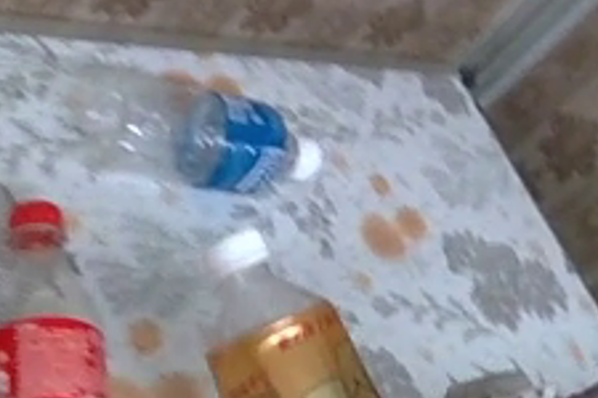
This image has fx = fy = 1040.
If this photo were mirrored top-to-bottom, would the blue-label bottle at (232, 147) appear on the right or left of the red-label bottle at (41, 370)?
right

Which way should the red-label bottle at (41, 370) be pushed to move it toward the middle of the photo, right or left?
right

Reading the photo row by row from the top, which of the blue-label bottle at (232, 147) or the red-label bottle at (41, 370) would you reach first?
the blue-label bottle

